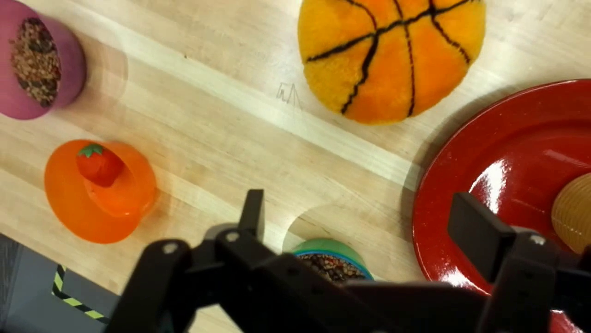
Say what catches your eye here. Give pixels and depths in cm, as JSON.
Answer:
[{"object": "green bowl", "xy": [322, 243], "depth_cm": 35.9}, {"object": "blue bowl", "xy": [339, 253], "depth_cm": 34.0}, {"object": "orange bowl", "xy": [69, 198], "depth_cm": 40.1}]

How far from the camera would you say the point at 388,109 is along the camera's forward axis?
0.254 m

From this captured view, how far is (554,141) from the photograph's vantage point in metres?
0.312

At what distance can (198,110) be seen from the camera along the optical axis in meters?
0.374

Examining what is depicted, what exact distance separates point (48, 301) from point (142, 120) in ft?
7.196

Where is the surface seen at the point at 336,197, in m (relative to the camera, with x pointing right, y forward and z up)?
(0.044, 0.370, -0.032)

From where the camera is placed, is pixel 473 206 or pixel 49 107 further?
pixel 49 107

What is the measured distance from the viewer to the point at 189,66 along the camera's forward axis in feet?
1.192

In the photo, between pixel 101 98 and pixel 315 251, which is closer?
pixel 315 251

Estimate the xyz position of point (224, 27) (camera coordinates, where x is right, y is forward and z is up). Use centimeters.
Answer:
(-7.3, 34.5, 14.2)

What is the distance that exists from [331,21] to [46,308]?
2485mm

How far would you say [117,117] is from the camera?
0.396m

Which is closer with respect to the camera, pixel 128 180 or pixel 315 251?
pixel 315 251

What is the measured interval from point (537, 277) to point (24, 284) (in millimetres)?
2581

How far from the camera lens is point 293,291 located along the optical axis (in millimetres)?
82

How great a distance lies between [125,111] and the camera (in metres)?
0.391

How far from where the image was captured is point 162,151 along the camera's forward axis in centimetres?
39.6

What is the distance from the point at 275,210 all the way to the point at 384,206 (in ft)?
0.399
